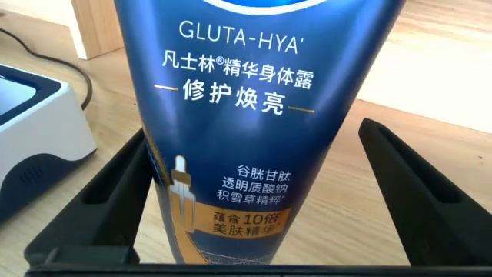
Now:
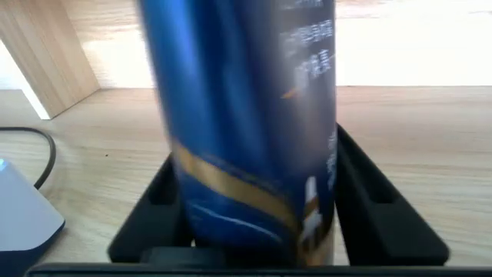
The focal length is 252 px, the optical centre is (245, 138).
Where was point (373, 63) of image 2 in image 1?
[387, 85]
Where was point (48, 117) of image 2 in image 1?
[85, 57]
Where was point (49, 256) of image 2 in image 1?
[80, 173]
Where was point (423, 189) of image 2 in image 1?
hidden
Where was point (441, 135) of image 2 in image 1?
[427, 162]
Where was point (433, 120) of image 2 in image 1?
[424, 148]
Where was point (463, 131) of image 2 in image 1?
[446, 163]
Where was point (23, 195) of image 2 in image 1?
[75, 116]
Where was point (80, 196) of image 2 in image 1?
[109, 132]
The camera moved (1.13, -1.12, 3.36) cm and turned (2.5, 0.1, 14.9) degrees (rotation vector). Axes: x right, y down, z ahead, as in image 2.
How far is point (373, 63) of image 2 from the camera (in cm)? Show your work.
Match in image 1: (387, 85)
Lens distortion: small
Corrected for the turn = (387, 85) rotated by (-2.5, -0.1, -14.9) degrees = (368, 62)
Shift in x = 368 - 373 = -5 px, too small to triangulate
Depth ≈ 31.4 cm
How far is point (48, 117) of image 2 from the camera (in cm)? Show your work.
Match in image 1: (85, 57)
Lens distortion: small
Corrected for the turn = (85, 57) rotated by (-2.5, -0.1, -14.9) degrees = (72, 112)
Shift in x = 72 - 48 = 24 px
Pixels from centre = 72 - 245 = -173 px
Depth = (focal length · move right - pixels from centre · move ahead) / shift = (252 · 1.13 - (-173) · 3.36) / 24 = (284.76 - (-581.28)) / 24 = 866.04 / 24 = 36.1 cm
